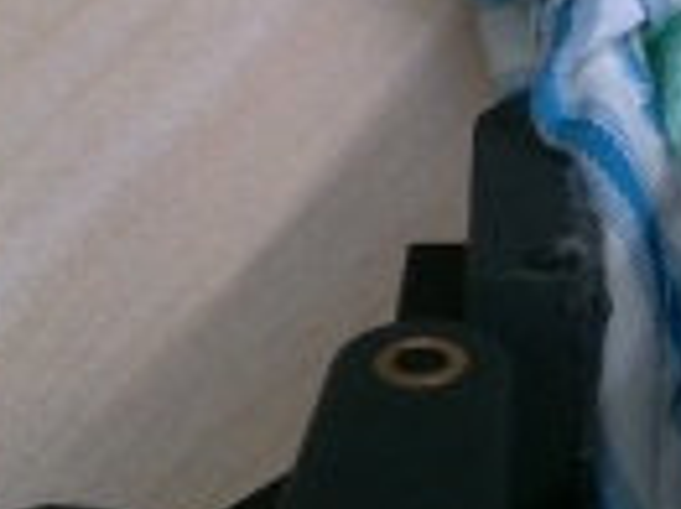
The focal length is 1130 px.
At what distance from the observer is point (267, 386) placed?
0.370ft

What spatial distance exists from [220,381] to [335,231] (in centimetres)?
1.8

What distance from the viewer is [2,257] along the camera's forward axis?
11.5 centimetres

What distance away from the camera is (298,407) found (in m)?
0.112

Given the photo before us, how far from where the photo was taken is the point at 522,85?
110mm

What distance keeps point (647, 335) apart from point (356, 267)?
0.121 feet

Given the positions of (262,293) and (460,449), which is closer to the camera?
(460,449)

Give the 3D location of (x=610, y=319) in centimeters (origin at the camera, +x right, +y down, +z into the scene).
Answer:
(2.0, 0.5, 8.4)

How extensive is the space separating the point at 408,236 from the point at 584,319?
41 millimetres

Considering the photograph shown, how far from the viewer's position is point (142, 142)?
0.384ft

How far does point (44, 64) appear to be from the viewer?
118 mm

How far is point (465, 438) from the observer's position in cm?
6.5

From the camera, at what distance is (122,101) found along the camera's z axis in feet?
0.386

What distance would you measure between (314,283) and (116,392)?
0.068 feet

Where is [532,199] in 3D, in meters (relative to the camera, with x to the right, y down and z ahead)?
(0.014, -0.004, 0.083)

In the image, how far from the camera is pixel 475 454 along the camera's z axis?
0.208 ft

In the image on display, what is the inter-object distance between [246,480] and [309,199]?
1.07 inches

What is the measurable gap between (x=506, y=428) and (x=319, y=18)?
0.214 ft

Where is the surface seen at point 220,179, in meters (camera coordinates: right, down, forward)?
(-0.012, -0.008, 0.116)

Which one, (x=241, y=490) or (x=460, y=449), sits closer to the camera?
(x=460, y=449)

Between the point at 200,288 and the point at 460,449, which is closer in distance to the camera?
the point at 460,449
